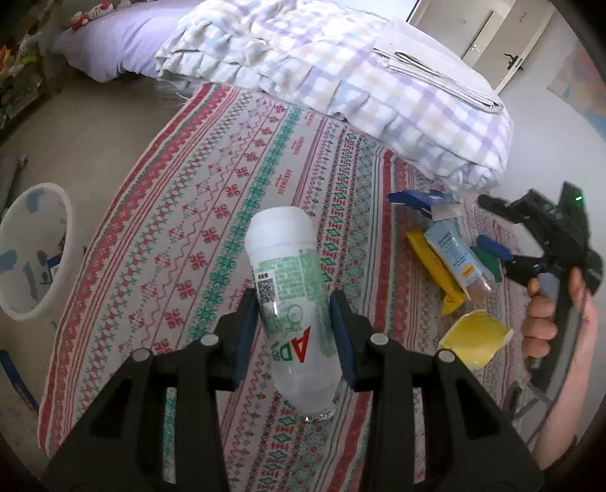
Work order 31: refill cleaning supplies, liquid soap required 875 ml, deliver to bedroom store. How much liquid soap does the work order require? The work order requires 875 ml of liquid soap.
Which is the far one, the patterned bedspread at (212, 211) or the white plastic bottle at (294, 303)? The patterned bedspread
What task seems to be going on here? You seem to be picking up items from a patterned cloth, possibly to tidy them away.
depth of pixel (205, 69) About 30.6 cm
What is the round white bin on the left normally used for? It is normally used for holding rubbish.
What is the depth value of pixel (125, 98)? About 67.0 cm
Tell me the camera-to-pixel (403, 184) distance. About 32.0 cm
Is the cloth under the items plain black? No, it has colourful patterned stripes.
